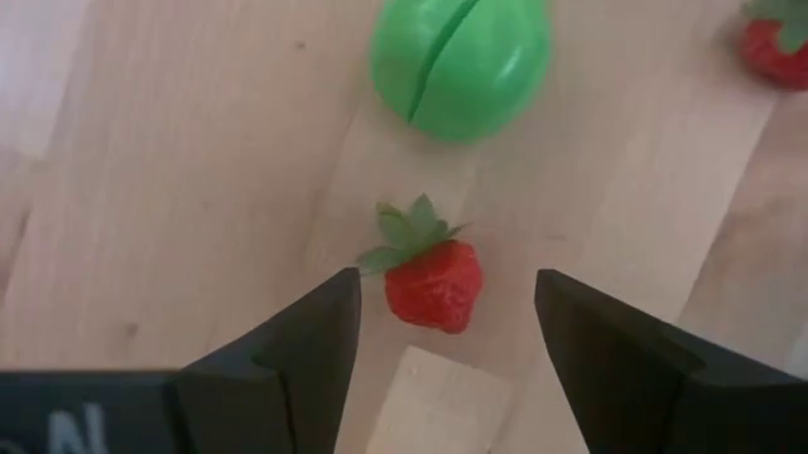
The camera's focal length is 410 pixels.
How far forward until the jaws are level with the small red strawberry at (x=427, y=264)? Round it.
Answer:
0.03 meters more.
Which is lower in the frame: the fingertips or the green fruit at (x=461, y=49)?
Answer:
In the frame, the fingertips appear lower than the green fruit at (x=461, y=49).
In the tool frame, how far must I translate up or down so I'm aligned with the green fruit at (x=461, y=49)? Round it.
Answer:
It's 0.06 meters up.
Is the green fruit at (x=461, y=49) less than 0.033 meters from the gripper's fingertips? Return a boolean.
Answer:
false
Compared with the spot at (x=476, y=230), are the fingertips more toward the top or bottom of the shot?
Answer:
The fingertips are nearer the bottom of the shot than the spot at (x=476, y=230).
